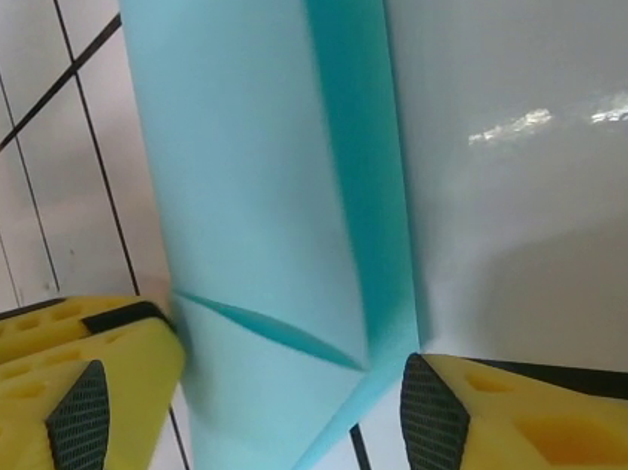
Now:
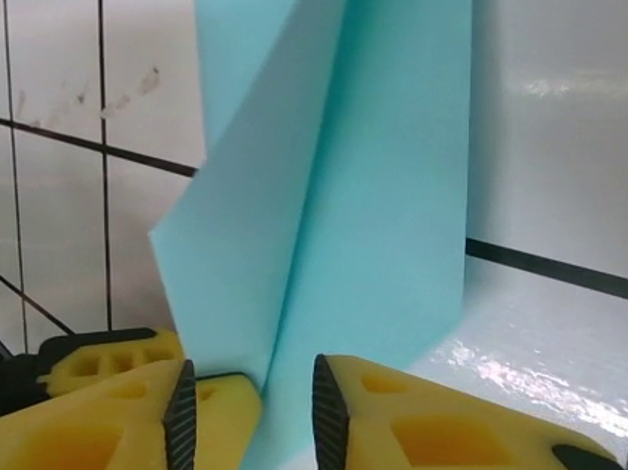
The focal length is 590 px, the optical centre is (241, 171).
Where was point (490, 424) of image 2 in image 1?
on the gripper
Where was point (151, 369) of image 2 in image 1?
on the gripper
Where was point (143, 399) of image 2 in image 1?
on the gripper
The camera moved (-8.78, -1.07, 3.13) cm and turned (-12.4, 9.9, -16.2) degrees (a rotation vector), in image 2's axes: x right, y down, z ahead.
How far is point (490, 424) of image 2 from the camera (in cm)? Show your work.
In image 1: it moves with the camera, so can't triangulate
Estimated depth ≈ 6.7 cm
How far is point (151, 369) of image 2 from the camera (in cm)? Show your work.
In image 1: it moves with the camera, so can't triangulate
Estimated depth ≈ 8.3 cm
